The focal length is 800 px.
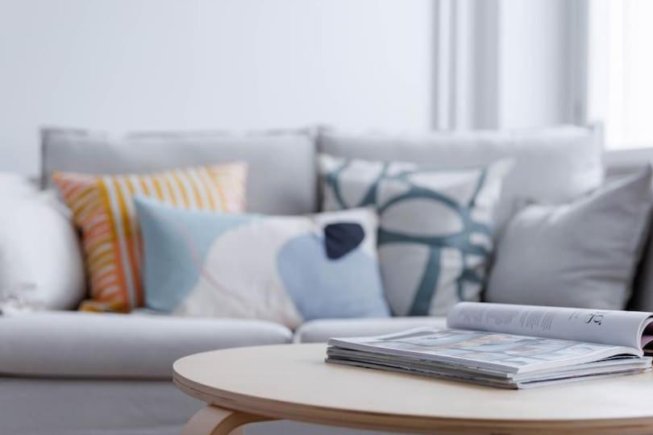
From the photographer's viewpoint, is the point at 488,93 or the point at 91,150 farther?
the point at 488,93

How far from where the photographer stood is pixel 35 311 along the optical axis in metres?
1.74

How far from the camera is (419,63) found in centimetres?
297

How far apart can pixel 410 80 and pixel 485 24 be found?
36 cm

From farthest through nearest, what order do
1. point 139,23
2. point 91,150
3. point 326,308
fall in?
point 139,23 → point 91,150 → point 326,308

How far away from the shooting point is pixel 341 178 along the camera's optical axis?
6.69 feet

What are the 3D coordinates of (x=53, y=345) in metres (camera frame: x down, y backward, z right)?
(0.25, -1.55, -0.53)

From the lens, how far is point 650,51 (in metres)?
2.65

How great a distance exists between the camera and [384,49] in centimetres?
293

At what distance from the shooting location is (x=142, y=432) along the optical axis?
1.55 meters

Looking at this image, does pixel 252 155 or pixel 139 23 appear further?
pixel 139 23

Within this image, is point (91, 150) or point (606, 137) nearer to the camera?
point (91, 150)

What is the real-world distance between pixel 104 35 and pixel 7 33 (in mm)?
295

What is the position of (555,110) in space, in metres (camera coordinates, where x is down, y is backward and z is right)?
(-0.40, -2.99, 0.86)

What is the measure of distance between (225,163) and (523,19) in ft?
4.67

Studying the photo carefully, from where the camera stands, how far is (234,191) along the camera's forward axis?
6.65 feet

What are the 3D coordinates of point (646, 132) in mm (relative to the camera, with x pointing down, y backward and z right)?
(-285, -2670, 1075)

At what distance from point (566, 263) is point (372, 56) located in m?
1.46

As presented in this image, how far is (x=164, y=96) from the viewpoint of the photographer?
2685 mm

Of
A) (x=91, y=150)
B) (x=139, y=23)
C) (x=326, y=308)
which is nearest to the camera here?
(x=326, y=308)

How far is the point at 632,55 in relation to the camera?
9.04 feet

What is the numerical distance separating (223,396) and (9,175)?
1442mm

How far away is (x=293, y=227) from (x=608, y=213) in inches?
27.3
